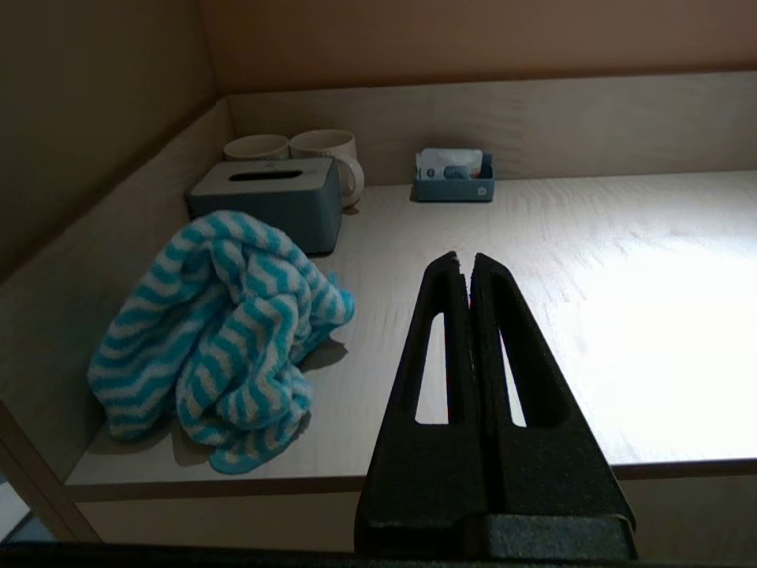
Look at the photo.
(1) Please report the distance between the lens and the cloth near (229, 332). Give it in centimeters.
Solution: 37.4 centimeters
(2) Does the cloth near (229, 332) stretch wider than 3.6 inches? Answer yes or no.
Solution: Yes
